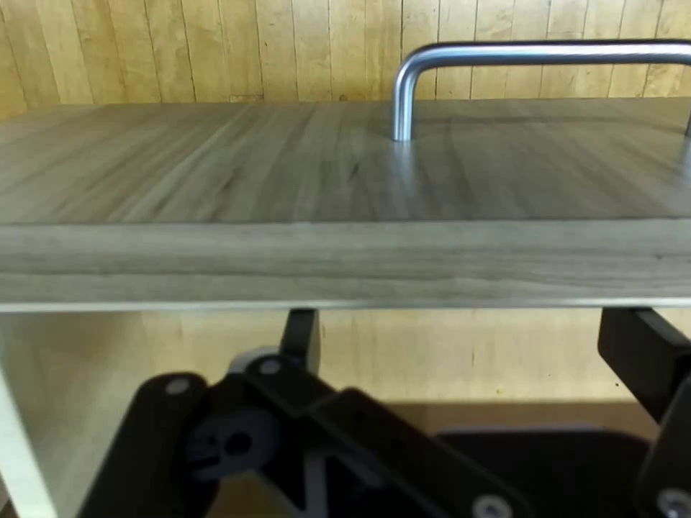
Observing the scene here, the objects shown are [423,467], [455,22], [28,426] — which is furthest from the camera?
[455,22]

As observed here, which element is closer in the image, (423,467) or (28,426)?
(423,467)

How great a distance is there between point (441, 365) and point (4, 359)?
7.54 inches

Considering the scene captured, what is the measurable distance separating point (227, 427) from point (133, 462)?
0.81 inches

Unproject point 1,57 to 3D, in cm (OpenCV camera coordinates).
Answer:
(-56.8, -33.4, 88.2)

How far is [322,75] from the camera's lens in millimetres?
871

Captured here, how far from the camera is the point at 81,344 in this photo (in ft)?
0.664

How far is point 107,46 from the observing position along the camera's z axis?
2.843ft

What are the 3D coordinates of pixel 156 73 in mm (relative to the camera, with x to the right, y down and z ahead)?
(-314, -310, 881)

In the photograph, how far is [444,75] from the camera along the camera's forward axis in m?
0.846

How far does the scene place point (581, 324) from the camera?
26.0 cm

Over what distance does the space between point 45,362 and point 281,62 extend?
2.538 ft

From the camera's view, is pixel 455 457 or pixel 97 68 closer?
pixel 455 457

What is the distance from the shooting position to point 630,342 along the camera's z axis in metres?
0.138

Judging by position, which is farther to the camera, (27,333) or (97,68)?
(97,68)

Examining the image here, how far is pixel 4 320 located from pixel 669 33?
3.237ft

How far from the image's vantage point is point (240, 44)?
857 mm

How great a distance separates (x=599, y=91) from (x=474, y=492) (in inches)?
35.76

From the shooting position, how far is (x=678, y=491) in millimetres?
69

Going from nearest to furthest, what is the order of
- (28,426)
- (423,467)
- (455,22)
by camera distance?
(423,467), (28,426), (455,22)

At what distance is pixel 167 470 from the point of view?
8.5 cm

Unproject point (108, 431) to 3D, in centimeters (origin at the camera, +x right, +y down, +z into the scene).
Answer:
(-9.8, 7.1, 22.1)

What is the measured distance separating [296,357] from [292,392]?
0.058 ft
